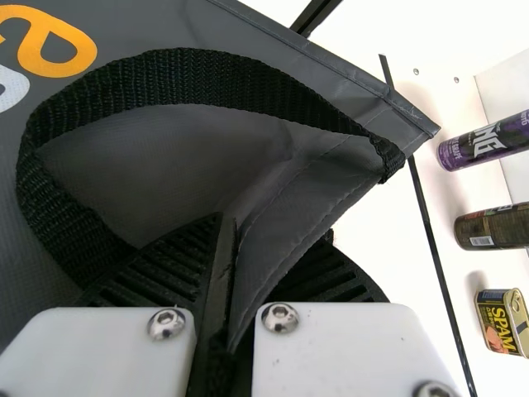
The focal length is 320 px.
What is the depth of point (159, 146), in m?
0.17
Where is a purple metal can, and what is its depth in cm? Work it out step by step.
Pixel: (504, 138)
Edge pixels: (481, 128), (492, 159)
Apparent size = √((492 − 481)² + (159 − 128)²) = 33 px
Physical size ≈ 5.3 cm
Distance from the camera = focal length × physical size ÷ apparent size = 320 × 5.3 ÷ 33 = 51.4 cm
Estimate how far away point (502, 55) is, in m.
0.64
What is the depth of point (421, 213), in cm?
50.8
